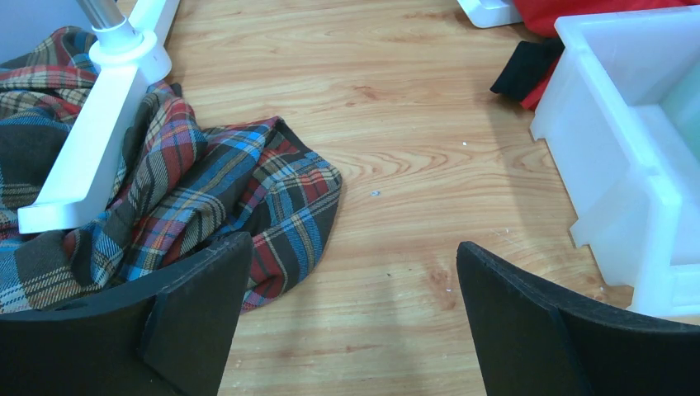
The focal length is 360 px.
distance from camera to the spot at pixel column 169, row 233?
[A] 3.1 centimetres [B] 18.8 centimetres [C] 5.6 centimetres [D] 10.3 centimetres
[B]
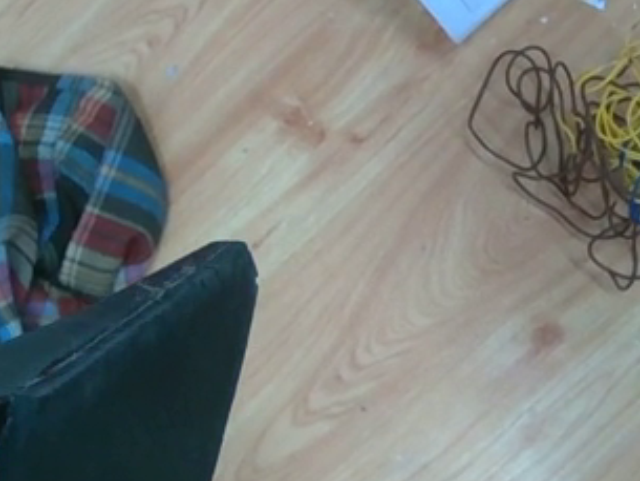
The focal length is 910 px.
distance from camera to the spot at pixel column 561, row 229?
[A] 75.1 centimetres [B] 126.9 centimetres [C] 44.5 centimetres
[C]
